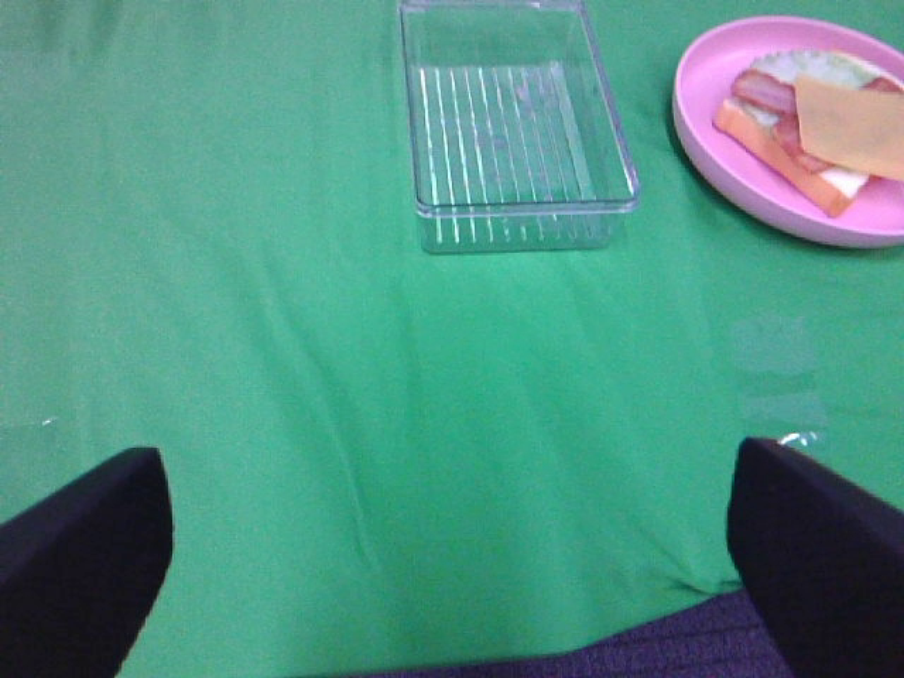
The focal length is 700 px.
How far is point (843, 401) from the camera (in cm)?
40.3
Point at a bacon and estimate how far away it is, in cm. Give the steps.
Location: (754, 85)
Opposite edges: (735, 79), (794, 103)
Size in pixels = √((794 − 735)² + (103 − 79)²) = 64 px
Physical size ≈ 4.3 cm
Depth = focal length × physical size / size in pixels = 700 × 4.3 / 64 = 47.0 cm
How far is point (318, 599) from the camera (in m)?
0.327
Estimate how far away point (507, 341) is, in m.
0.408
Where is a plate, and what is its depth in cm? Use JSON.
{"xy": [726, 48], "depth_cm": 53.7}
